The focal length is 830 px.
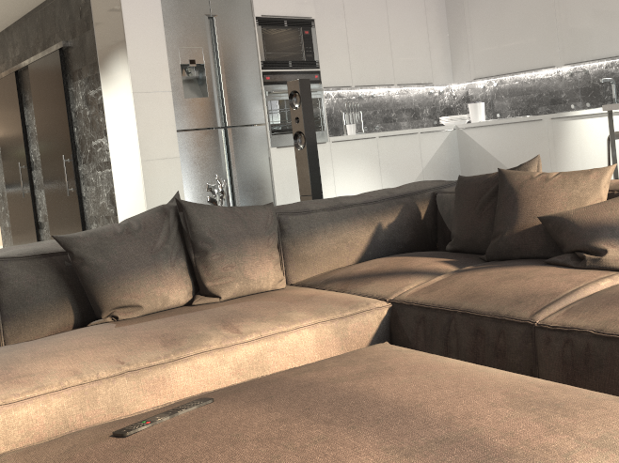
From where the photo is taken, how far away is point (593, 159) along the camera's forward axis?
7523mm

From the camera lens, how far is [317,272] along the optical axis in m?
3.46

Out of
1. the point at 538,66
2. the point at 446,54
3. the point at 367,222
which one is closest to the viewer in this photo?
the point at 367,222

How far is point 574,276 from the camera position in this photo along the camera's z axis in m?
2.49

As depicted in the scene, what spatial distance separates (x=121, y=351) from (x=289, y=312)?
54cm

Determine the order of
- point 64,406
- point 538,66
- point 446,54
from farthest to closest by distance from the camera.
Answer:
point 446,54 > point 538,66 > point 64,406

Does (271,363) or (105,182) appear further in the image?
(105,182)

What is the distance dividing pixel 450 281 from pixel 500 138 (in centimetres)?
581

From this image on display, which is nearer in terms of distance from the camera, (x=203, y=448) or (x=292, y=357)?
(x=203, y=448)

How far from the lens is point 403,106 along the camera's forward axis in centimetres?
902

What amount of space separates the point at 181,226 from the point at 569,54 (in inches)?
236

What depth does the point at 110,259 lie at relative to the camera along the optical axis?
2.86 meters

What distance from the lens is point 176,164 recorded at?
21.3 ft

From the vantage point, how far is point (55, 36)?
7.58 m

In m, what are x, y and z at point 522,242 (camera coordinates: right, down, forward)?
(0.77, 0.04, 2.94)

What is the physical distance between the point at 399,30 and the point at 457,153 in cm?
144

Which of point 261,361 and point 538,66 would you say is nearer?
point 261,361

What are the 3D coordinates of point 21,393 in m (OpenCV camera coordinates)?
(-0.72, 0.41, 2.22)

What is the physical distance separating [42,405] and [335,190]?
548cm

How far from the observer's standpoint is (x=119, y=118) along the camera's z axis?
6.54 meters

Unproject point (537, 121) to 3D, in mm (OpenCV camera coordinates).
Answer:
(2243, -1080, 7923)

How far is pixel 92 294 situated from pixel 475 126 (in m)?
6.29

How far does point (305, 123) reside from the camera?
161 inches
